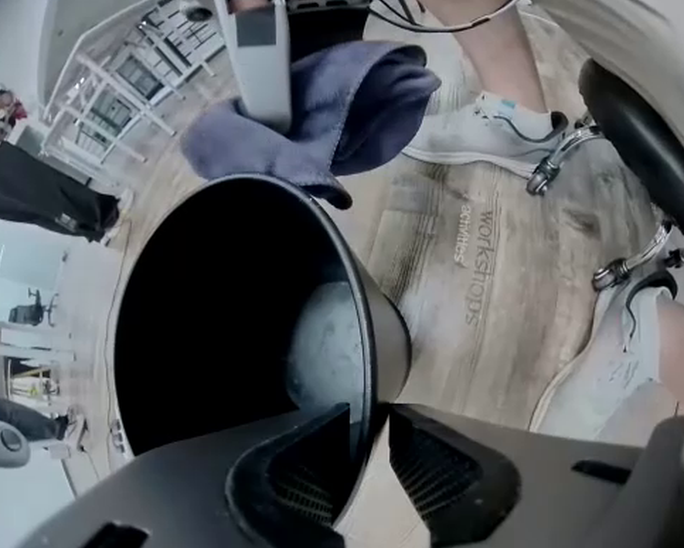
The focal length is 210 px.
Of point (419, 104) and point (329, 213), which sits deeper in the scene? Format: JSON
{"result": "point (329, 213)"}

Which has the larger distance to the camera, point (541, 143) or point (435, 164)? Format: JSON
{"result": "point (435, 164)"}

Guess how far point (493, 422) is from the lens. In mm, please. A rough figure will do. Format: JSON
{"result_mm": 206}

How much distance lies between point (424, 237) and point (541, 143), point to point? In mm, please. A rough figure will do. Format: JSON
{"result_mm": 254}

What's the distance to point (543, 152) from the camera position? In mm, please. A rough figure will do. Format: JSON
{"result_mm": 241}

What's the camera depth reading for point (424, 237)? In mm, please. A rough figure will do. Format: JSON
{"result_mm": 330}

how far away is point (543, 152) from point (435, 164)
In mm, please. A rough figure will do. Format: JSON
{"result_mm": 192}

